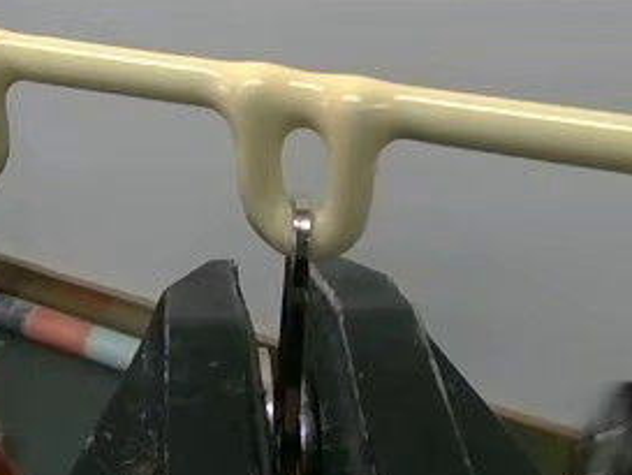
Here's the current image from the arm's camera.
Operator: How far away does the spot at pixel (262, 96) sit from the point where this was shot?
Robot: I'd estimate 10.2cm.
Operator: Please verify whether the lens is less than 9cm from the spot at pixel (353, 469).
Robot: Yes
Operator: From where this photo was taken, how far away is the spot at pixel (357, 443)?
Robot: 7.0cm or so.
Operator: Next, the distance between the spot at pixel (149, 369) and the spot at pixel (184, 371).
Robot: 0.4cm
